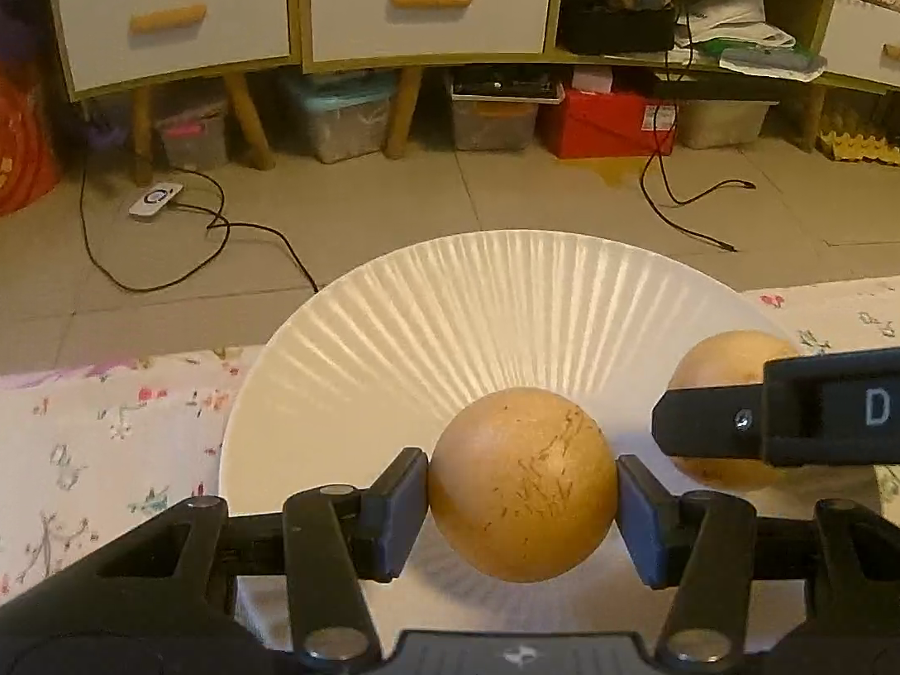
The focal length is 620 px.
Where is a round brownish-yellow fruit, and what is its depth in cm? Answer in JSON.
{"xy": [521, 471], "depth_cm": 12.8}
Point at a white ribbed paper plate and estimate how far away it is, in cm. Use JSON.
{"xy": [435, 326], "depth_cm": 23.1}
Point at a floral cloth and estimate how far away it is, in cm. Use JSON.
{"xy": [2, 479], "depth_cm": 17.5}
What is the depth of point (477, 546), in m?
0.13
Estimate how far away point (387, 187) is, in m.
0.94
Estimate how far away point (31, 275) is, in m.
0.72
